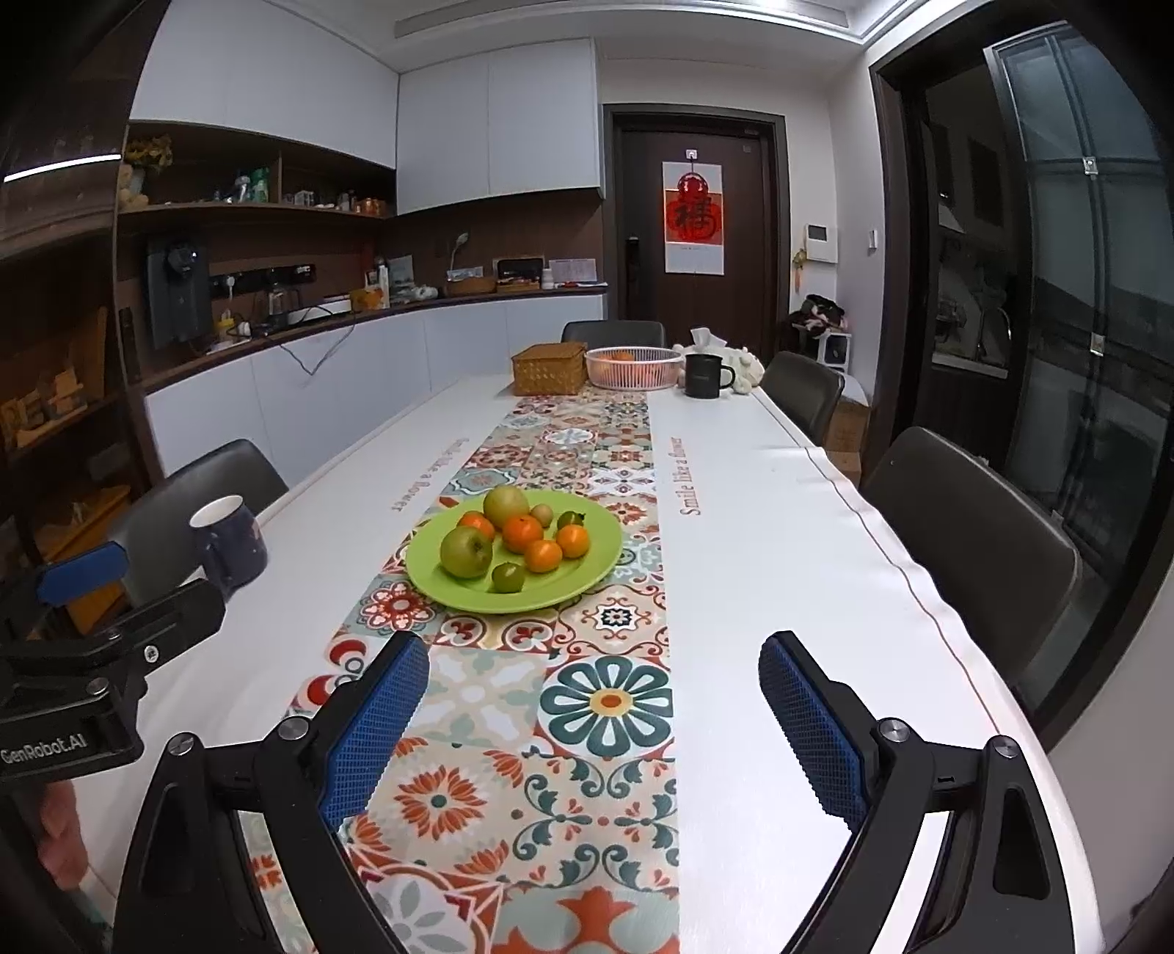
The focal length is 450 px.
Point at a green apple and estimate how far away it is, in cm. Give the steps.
Position in the image: (467, 555)
Edge pixels: (439, 552), (491, 552)
Size in pixels = 491 - 439 = 52 px
True size ≈ 4.8 cm
Distance from the camera = focal length × true size / size in pixels = 450 × 4.8 / 52 = 41.5 cm
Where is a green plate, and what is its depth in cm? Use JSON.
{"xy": [580, 574], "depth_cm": 39.9}
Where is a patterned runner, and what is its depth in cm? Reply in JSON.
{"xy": [519, 820], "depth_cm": 21.1}
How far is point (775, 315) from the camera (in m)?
2.137
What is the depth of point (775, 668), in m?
0.098
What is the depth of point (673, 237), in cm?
213.5
